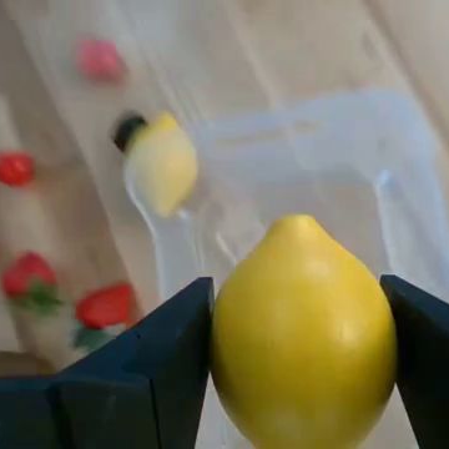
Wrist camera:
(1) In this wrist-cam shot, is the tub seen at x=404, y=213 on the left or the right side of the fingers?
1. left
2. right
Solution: 2
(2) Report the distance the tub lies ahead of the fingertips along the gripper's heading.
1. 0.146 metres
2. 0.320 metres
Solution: 1
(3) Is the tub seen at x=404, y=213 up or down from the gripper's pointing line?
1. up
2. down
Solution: 2
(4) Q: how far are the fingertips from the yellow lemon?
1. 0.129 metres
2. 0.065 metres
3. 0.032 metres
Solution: 3
